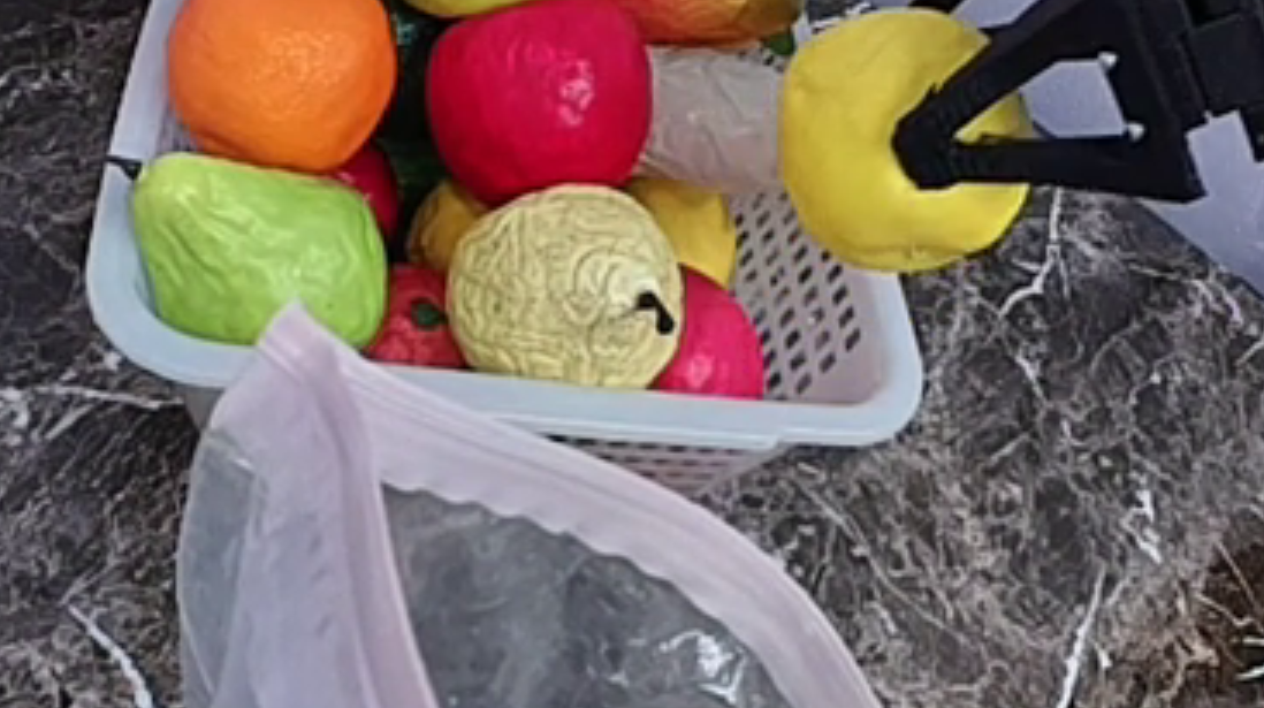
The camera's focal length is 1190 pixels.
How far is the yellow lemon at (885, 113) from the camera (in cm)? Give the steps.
Real size ~ 7.2 cm
Endpoints: (861, 20), (927, 267)
Apparent size = sqrt((927 - 861)**2 + (267 - 20)**2) = 256 px
Distance from the camera = focal length * real size / apparent size = 1190 * 7.2 / 256 = 33.5 cm
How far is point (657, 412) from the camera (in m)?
0.341
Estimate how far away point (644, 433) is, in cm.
33.6
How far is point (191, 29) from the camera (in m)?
0.322
